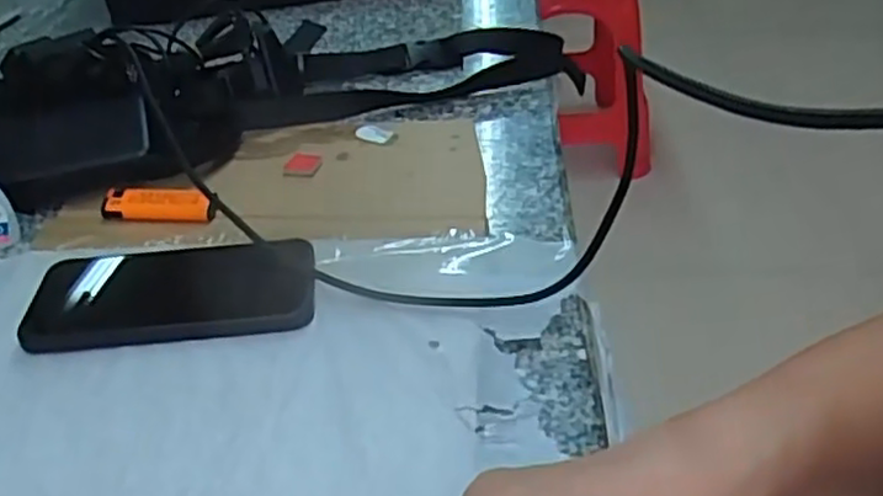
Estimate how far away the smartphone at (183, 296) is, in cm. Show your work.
Edges: (26, 310), (314, 283)
Actual span across the view ≈ 16.9 cm
Span in the image = sqrt((314 - 26)^2 + (310 - 283)^2) = 289 px
Focal length ≈ 820 px
Distance = focal length * actual span / span in the image = 820 * 16.9 / 289 = 48.0 cm
